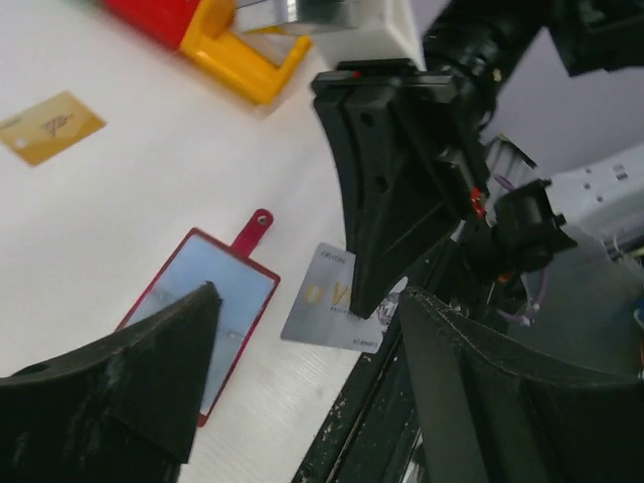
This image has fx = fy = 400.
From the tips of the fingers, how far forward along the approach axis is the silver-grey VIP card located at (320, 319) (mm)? 25 millimeters.
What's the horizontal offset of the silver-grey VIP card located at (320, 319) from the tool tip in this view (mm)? 4 millimeters right.
